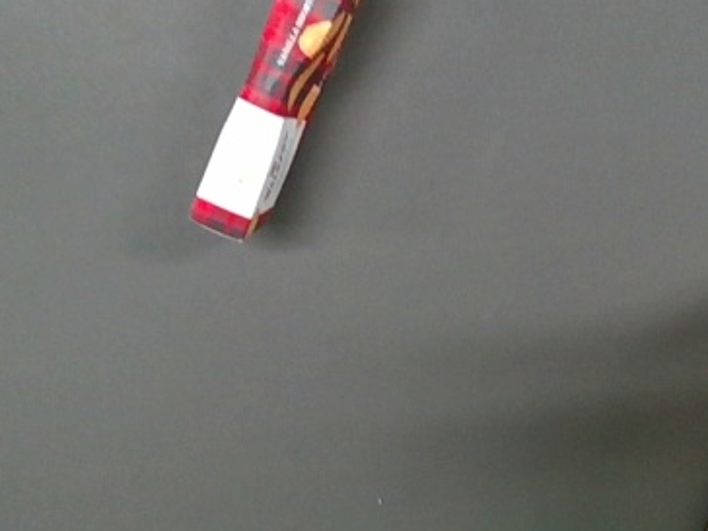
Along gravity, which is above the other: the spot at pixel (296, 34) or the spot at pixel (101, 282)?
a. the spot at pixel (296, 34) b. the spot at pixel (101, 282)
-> a
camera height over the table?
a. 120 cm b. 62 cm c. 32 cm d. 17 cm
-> b
